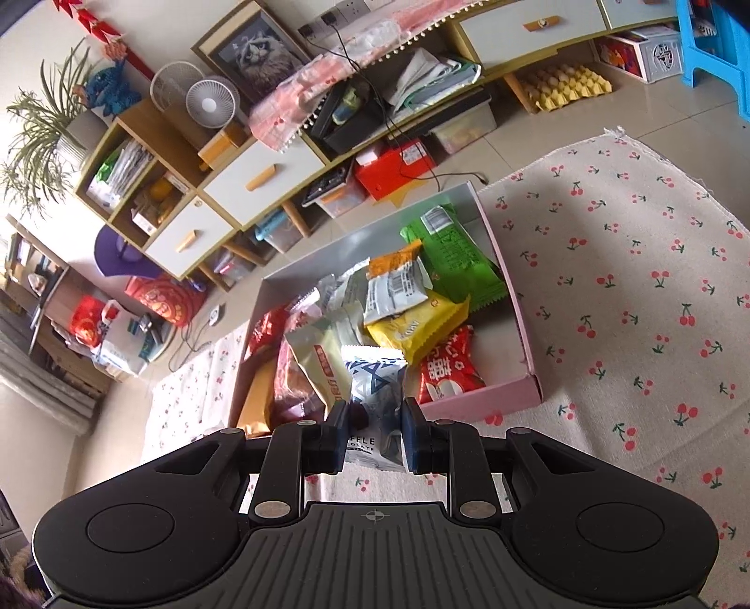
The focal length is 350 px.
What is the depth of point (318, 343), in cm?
26.6
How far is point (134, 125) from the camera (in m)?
0.77
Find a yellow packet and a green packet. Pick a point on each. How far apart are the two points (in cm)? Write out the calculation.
Yellow packet: at (417, 330), depth ≈ 21.9 cm
Green packet: at (457, 265), depth ≈ 24.4 cm
Gap across the image ≈ 5.6 cm
Depth gap = 24.4 - 21.9 = 2.5 cm
Straight-line distance = √(gap across the image² + depth gap²) = √(5.6² + 2.5²) = 6.1 cm
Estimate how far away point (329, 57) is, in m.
0.77
